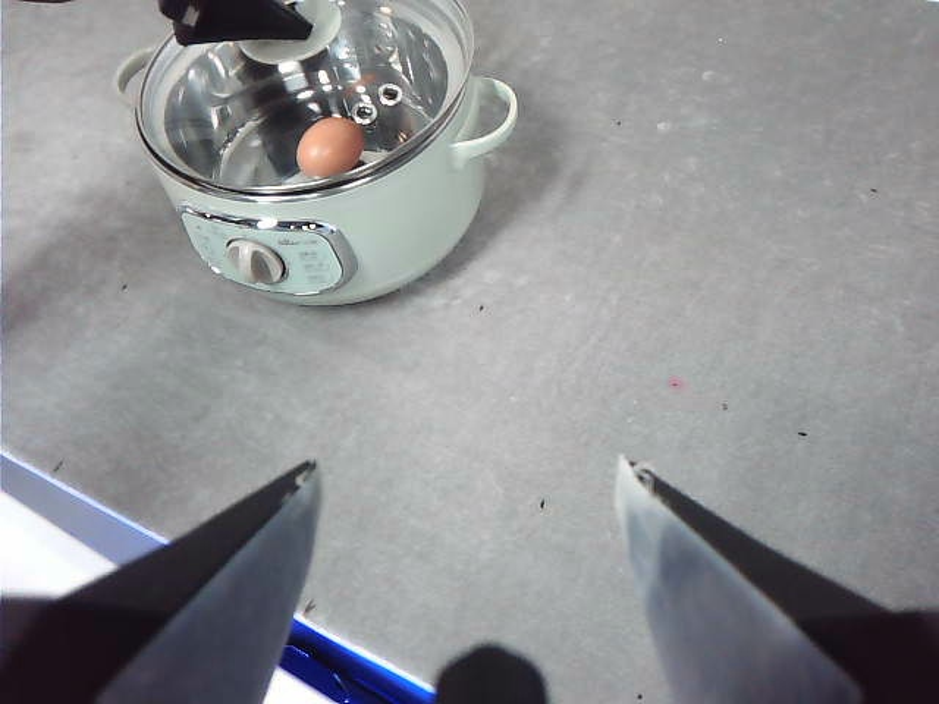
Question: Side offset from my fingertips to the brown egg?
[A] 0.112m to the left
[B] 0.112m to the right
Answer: [A]

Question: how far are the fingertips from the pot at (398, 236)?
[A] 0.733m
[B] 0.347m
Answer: [B]

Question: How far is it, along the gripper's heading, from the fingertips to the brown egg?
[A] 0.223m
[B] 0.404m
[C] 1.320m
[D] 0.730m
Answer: [B]

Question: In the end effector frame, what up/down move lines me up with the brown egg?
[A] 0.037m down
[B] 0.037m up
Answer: [B]

